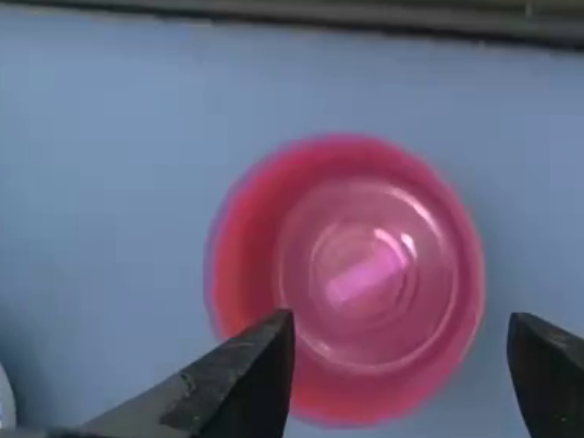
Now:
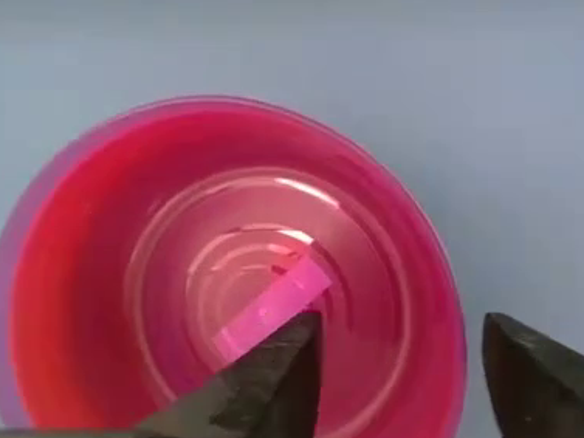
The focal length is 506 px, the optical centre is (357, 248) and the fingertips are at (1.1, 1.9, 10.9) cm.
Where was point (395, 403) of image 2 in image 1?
[433, 353]
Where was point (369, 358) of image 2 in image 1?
[424, 317]
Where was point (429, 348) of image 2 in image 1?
[463, 321]
